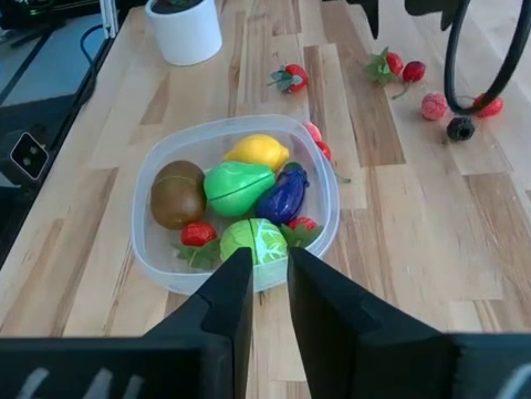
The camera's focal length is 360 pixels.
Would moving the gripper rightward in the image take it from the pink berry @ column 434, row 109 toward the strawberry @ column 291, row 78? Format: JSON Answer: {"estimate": "no"}
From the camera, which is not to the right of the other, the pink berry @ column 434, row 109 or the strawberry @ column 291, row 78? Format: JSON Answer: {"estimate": "the strawberry"}
